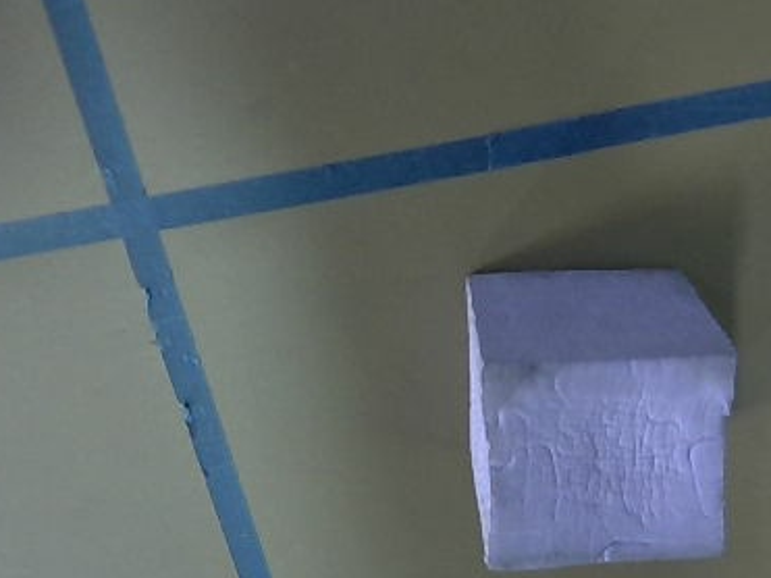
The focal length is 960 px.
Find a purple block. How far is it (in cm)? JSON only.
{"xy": [601, 439], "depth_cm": 22.6}
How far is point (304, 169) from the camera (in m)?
0.259
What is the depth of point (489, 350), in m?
0.225
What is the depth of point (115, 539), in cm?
30.0
